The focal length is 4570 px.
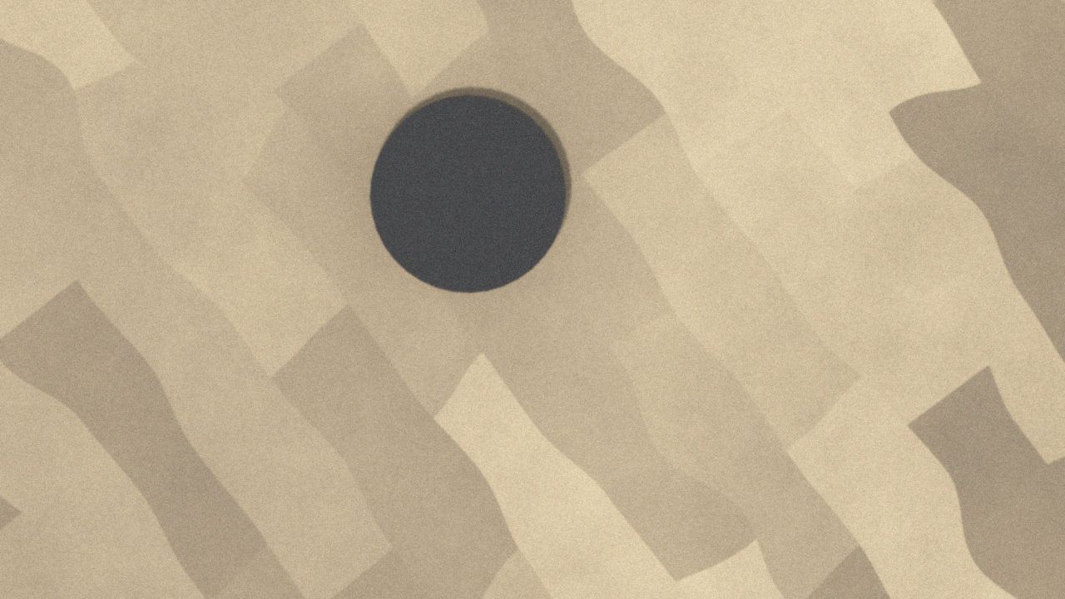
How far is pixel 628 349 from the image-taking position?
92.2cm

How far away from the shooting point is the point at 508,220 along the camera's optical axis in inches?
35.51

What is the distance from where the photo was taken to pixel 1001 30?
0.92 m

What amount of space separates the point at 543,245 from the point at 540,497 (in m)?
0.06

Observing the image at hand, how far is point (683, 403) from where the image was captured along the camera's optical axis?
3.026ft

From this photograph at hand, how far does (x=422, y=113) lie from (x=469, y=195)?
0.02 m

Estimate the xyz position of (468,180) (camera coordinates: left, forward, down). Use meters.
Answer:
(0.013, 0.901, -0.024)

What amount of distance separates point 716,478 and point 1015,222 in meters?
0.08

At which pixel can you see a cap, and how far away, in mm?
[468,194], 902 mm

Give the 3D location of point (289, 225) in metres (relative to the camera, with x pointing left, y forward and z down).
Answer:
(0.049, 0.920, -0.015)

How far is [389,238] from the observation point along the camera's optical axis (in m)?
0.90

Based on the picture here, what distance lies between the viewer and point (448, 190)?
0.90m

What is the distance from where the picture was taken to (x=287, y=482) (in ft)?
3.03

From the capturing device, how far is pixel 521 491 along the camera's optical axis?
92.4 centimetres

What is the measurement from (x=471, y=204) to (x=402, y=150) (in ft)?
0.06
